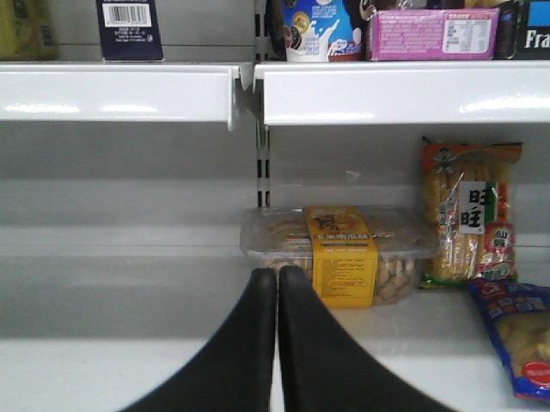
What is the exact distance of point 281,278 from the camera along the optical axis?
0.11 metres

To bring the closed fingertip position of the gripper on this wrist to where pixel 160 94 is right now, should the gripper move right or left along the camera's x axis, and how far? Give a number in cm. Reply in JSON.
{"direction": "left", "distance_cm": 6.6}

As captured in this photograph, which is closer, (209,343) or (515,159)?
(209,343)

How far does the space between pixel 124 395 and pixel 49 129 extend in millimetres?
394

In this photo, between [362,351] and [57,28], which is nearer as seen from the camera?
[362,351]

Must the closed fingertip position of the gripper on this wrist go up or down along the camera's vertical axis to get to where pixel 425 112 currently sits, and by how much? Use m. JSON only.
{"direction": "up", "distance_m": 0.071}

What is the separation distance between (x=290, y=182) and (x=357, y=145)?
110 millimetres

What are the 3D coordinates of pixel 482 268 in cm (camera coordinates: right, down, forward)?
(27.0, 10.1, 56.0)

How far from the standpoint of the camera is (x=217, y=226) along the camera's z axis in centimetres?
65.5

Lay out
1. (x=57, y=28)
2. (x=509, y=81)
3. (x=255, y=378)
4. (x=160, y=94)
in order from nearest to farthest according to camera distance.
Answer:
1. (x=255, y=378)
2. (x=509, y=81)
3. (x=160, y=94)
4. (x=57, y=28)

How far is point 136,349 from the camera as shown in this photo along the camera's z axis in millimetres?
464

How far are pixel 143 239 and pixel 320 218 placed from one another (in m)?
0.29

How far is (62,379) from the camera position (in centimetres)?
42.1

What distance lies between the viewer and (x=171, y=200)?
25.32 inches

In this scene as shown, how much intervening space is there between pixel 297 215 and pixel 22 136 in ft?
1.35

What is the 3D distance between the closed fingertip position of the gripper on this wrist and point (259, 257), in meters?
0.38

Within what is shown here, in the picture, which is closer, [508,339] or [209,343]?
[209,343]

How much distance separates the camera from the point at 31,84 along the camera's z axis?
9.58 inches

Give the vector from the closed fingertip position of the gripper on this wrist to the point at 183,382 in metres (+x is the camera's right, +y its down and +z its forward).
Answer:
(-0.014, -0.001, -0.055)

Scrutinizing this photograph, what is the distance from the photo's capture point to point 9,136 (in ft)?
2.02

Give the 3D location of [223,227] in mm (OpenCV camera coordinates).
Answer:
(-81, 55, 655)

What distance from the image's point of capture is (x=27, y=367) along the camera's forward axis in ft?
1.44

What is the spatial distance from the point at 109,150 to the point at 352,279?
0.39m

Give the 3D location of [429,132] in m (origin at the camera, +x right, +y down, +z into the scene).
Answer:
(0.213, -0.082, 0.594)

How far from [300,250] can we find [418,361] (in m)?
0.17

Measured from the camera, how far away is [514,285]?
20.23 inches

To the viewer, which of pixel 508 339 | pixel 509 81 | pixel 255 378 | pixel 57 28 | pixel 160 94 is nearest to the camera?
pixel 255 378
